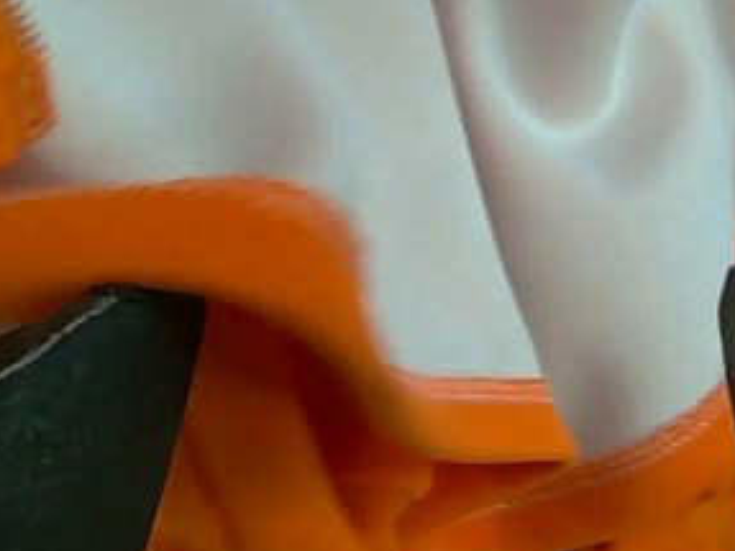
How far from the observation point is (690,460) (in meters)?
0.27

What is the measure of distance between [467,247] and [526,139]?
5.4cm

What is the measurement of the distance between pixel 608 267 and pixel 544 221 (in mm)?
22

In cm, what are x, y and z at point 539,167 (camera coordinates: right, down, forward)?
(4.9, -3.1, 28.2)

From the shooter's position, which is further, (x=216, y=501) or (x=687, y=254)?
(x=687, y=254)

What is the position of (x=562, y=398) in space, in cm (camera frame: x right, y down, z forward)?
(5.4, 3.4, 27.7)

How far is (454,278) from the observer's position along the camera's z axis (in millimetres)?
240

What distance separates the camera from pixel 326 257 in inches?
6.16

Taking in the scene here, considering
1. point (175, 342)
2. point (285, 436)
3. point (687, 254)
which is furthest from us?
point (687, 254)

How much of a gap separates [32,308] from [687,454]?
0.621 ft

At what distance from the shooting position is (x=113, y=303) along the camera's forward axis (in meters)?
0.13

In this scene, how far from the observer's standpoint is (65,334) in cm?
11.7

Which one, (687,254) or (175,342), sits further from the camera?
(687,254)

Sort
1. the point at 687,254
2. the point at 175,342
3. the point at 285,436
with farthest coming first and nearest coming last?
the point at 687,254
the point at 285,436
the point at 175,342

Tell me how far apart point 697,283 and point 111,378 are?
0.660 ft

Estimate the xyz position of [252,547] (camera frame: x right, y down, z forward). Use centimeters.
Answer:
(-2.1, 5.0, 19.8)

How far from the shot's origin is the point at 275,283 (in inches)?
5.94

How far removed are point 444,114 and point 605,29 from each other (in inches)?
2.77

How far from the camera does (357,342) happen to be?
0.17m

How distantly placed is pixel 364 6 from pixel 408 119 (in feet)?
0.10

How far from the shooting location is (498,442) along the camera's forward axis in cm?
22.2

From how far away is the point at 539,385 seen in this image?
240mm
